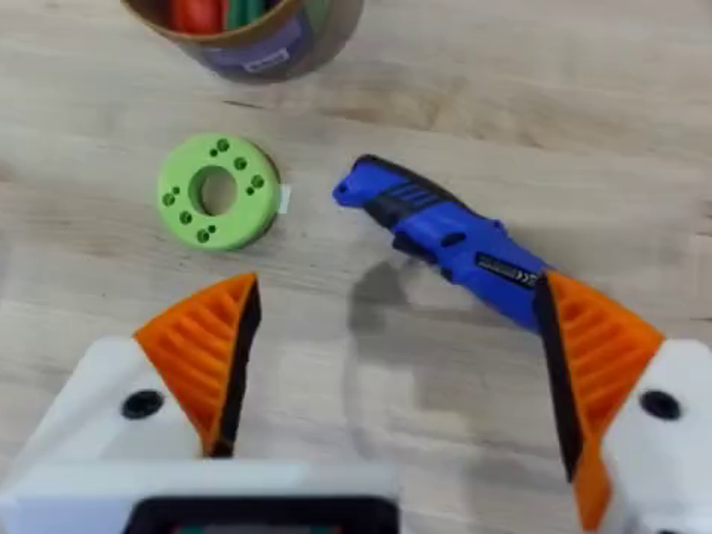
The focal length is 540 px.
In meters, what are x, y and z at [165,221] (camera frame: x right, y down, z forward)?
(-0.142, -0.034, 0.415)

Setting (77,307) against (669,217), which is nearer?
(669,217)

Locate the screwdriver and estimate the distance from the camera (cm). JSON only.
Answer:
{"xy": [448, 242], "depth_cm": 34.6}

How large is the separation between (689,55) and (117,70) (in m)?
0.44

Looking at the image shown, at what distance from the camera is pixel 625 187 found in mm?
390

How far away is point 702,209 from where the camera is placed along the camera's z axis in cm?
38.2

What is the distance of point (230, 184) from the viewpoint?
1.393 ft

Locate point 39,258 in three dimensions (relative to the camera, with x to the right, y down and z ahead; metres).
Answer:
(-0.252, -0.007, 0.448)

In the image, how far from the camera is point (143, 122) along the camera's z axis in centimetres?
43.8

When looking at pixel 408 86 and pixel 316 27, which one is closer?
pixel 316 27

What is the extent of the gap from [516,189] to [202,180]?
23.9 centimetres

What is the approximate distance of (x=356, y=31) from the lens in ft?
1.37

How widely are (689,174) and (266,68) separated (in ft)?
1.05

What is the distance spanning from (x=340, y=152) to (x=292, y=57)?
7.6cm

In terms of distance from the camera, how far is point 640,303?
0.39 metres

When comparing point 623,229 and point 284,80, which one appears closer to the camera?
point 623,229

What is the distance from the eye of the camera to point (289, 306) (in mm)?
421

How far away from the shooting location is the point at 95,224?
442mm
